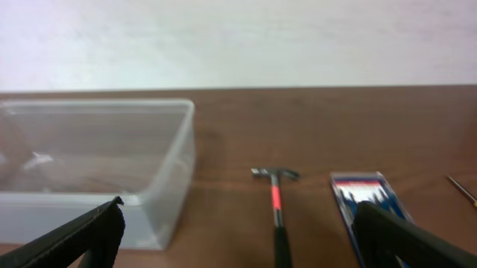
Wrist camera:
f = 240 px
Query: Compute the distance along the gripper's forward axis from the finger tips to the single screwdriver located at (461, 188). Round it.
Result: 0.19 meters
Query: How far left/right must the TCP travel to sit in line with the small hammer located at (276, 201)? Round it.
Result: Right: 0.05 meters
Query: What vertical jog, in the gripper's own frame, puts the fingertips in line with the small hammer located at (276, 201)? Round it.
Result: Down: 0.13 meters
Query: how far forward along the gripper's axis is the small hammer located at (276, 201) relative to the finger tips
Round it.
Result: 0.17 meters
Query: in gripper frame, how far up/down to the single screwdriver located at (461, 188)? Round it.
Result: Down: 0.13 meters
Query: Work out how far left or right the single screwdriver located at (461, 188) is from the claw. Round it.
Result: Right: 0.30 meters
